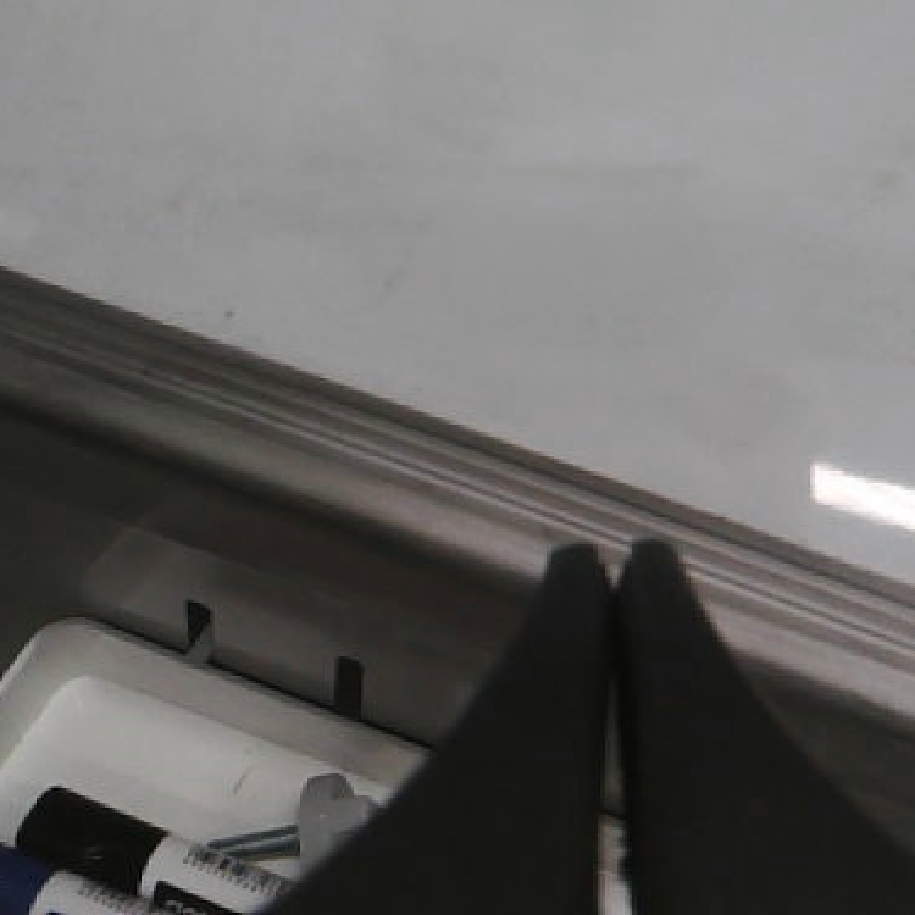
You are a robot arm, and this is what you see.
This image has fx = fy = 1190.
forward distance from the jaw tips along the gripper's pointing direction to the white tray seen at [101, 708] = 0.153 meters
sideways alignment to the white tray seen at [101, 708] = left: 0.130 meters
